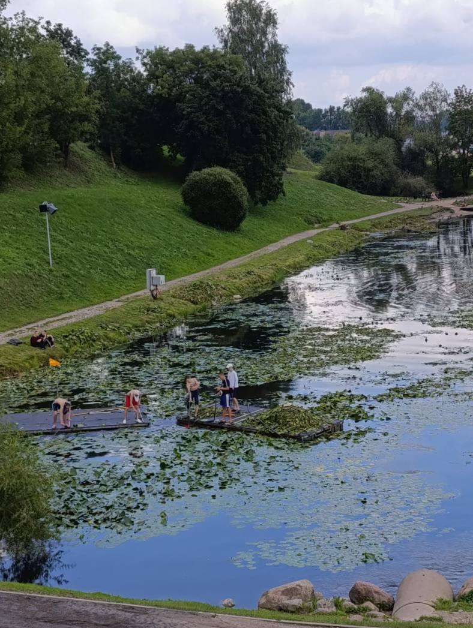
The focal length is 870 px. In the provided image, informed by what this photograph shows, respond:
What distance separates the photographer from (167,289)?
198 feet

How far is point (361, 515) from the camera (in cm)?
2444

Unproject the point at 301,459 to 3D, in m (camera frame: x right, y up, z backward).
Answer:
(2.13, -4.81, -28.72)

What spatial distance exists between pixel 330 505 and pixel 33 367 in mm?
21192

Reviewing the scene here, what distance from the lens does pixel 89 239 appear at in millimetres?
67013

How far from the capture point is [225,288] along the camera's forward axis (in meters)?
62.3

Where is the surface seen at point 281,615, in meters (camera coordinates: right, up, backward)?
(0.93, -6.17, -17.83)

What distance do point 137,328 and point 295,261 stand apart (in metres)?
28.8

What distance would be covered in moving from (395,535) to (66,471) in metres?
11.1

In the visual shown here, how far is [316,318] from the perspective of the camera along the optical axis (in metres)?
53.0

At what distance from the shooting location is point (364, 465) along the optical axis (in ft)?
91.7

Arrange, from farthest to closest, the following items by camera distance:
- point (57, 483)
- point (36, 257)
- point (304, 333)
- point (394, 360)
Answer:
point (36, 257)
point (304, 333)
point (394, 360)
point (57, 483)

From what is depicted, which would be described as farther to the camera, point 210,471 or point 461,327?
point 461,327

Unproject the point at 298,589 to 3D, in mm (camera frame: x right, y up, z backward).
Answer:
(1378, -6184, -19547)

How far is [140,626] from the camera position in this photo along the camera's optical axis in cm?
1706

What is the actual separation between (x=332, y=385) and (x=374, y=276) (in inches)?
1276

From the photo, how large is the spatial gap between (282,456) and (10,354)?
18327 millimetres

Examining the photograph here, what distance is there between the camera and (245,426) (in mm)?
32067

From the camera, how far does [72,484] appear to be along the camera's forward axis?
2718 centimetres

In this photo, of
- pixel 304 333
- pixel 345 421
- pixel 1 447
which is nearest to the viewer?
pixel 1 447

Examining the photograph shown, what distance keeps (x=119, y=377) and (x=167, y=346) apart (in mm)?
6662

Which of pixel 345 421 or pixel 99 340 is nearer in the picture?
pixel 345 421

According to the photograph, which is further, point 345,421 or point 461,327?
point 461,327
